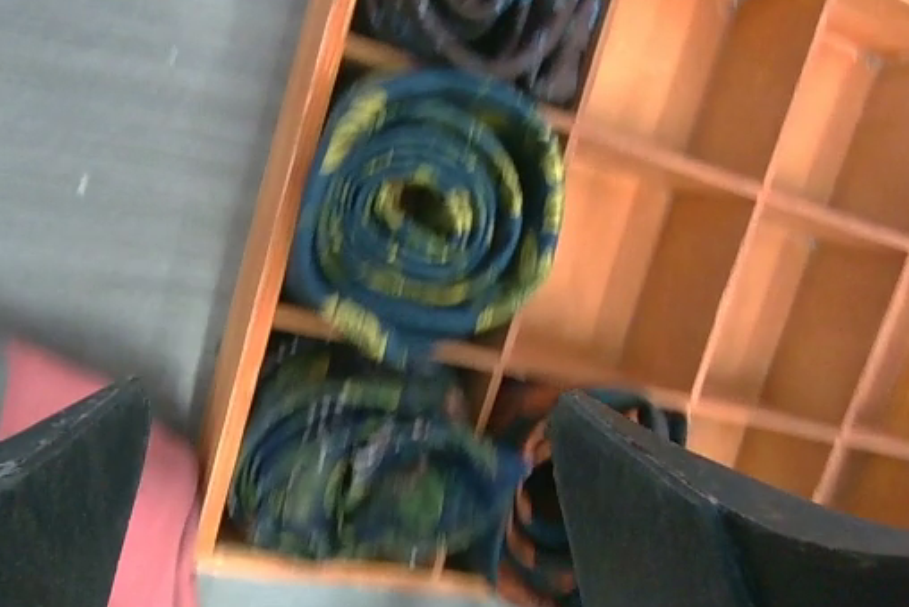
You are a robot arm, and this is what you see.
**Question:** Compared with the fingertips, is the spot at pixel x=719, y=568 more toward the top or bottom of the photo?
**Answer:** bottom

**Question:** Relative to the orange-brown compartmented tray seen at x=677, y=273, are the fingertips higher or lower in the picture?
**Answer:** lower

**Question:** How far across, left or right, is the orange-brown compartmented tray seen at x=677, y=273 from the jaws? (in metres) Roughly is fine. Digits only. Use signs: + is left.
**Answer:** -0.14

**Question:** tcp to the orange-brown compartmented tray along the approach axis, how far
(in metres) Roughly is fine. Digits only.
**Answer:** 0.12

